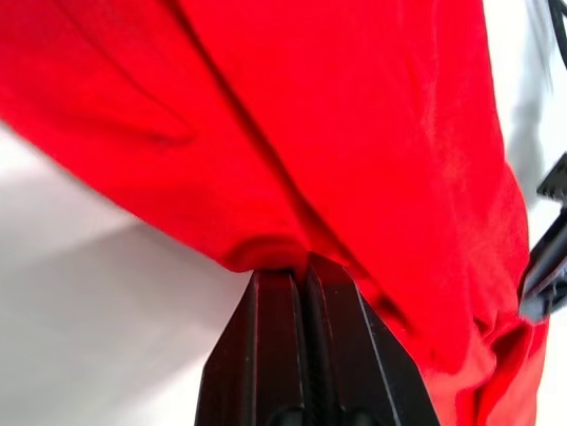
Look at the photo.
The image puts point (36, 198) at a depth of 8.1 centimetres.
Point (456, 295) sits 12.2 centimetres from the camera.
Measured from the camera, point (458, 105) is 15.1 centimetres away.
